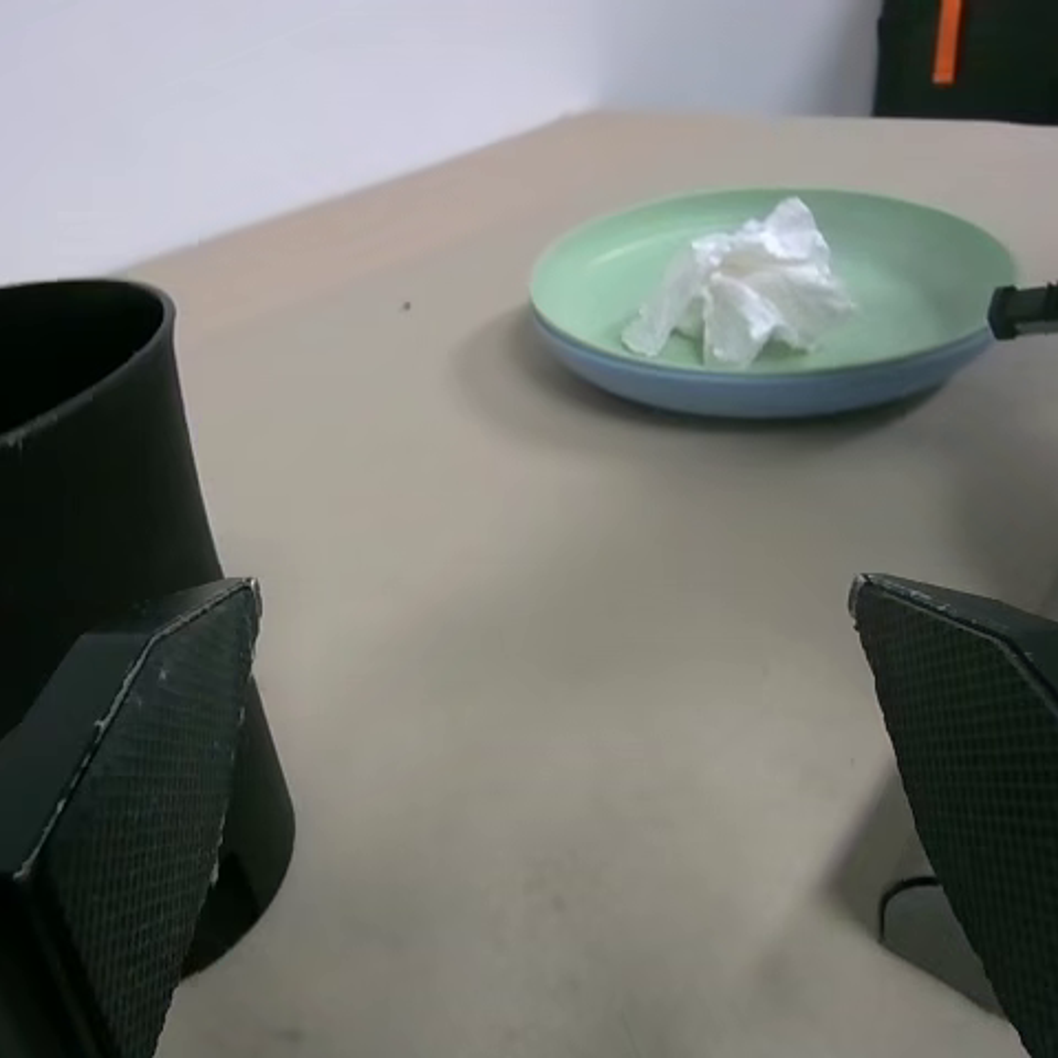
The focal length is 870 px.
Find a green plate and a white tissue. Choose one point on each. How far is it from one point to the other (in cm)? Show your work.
Green plate: at (918, 270), depth ~ 34.5 cm
White tissue: at (748, 287), depth ~ 32.0 cm
Offset in the image plane ~ 7.8 cm
Depth offset = 34.5 - 32.0 = 2.5 cm
Distance = sqrt(offset in the image plane**2 + depth offset**2) = sqrt(7.8**2 + 2.5**2) = 8.2 cm
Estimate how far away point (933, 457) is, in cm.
27.0
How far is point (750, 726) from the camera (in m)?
0.196
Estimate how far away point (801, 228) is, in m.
0.351
